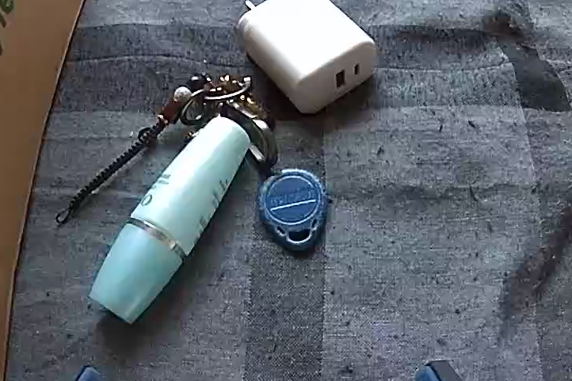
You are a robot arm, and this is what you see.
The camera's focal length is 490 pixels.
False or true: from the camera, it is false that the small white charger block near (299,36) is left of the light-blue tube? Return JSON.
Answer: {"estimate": "true"}
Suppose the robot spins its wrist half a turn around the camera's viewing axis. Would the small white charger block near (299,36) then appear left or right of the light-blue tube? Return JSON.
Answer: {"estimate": "left"}
